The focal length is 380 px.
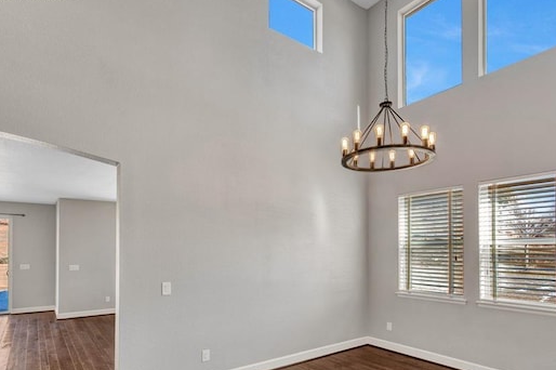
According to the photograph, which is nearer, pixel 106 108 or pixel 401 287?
pixel 106 108

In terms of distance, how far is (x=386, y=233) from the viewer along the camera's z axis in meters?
5.72

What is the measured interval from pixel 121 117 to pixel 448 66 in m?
4.27

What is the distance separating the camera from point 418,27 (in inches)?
226

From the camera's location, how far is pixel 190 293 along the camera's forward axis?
4147 mm

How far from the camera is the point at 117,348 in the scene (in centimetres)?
363

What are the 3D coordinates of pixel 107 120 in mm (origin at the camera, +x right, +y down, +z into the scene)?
(-1616, -611, 3695)

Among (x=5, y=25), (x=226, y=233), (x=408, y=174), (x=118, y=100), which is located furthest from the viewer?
(x=408, y=174)

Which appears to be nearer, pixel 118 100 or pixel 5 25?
pixel 5 25

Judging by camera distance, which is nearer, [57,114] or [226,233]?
[57,114]

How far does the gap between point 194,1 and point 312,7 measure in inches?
84.9

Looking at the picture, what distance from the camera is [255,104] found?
4.89 m

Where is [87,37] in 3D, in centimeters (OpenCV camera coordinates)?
(-176, -136, 360)

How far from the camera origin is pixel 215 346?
14.1ft

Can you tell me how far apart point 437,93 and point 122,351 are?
16.1ft

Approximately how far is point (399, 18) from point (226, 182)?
150 inches

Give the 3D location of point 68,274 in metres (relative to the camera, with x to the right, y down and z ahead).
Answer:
(-4.65, 1.99, 8.64)

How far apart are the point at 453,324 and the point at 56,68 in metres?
5.14

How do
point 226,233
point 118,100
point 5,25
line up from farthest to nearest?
point 226,233 → point 118,100 → point 5,25

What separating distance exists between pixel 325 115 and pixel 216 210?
2310 millimetres

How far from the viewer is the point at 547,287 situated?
3915 millimetres

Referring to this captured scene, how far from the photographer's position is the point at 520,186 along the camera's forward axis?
4231 millimetres

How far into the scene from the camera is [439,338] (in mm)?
4849
